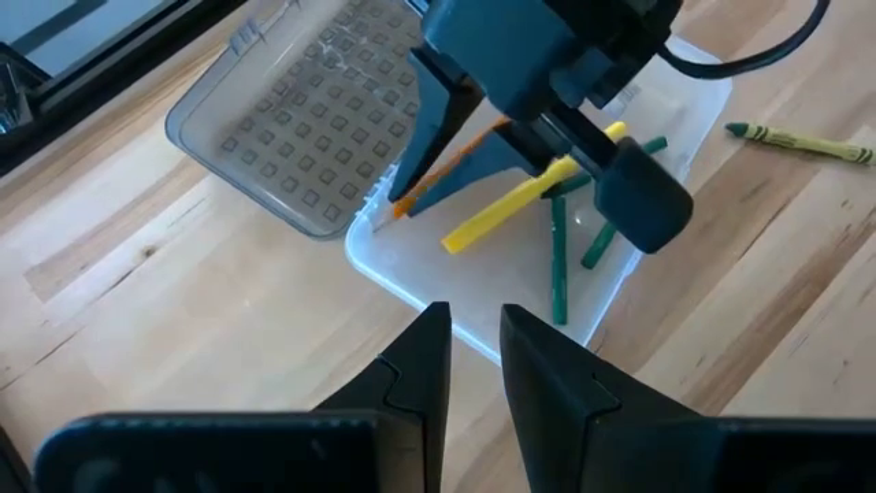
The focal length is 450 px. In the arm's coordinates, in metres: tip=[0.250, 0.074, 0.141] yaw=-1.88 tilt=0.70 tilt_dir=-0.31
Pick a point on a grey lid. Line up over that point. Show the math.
Grey lid: at (304, 115)
Where the gripper would land: (460, 374)
Error right in the picture ≈ -0.100 m
Error up in the picture ≈ 0.162 m
Picture right, in the arm's axes = (cos(yaw), sin(yaw)) = (cos(-1.88), sin(-1.88)) = (-0.304, -0.953)
Picture up, in the arm's axes = (-sin(yaw), cos(yaw)) = (0.953, -0.304)
Move = error right · picture right + error up · picture up = -0.100 · (-0.304, -0.953) + 0.162 · (0.953, -0.304) = (0.185, 0.046) m
Goal = tip + move = (0.250, 0.074) + (0.185, 0.046) = (0.435, 0.120) m
Length of the move = √(0.185² + 0.046²) = 0.191 m
Lined up before the move (within 0.02 m)? 0.191 ≥ 0.02, so no
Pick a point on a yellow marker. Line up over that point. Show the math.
Yellow marker: at (527, 200)
Where the gripper would land: (460, 374)
Error right in the picture ≈ 0.040 m
Error up in the picture ≈ 0.098 m
Picture right, in the arm's axes = (cos(yaw), sin(yaw)) = (cos(-1.88), sin(-1.88)) = (-0.304, -0.953)
Picture up, in the arm's axes = (-sin(yaw), cos(yaw)) = (0.953, -0.304)
Move = error right · picture right + error up · picture up = 0.040 · (-0.304, -0.953) + 0.098 · (0.953, -0.304) = (0.081, -0.068) m
Goal = tip + move = (0.250, 0.074) + (0.081, -0.068) = (0.331, 0.006) m
Length of the move = √(0.081² + (-0.068)²) = 0.106 m
Lined up before the move (within 0.02 m)? 0.106 ≥ 0.02, so no
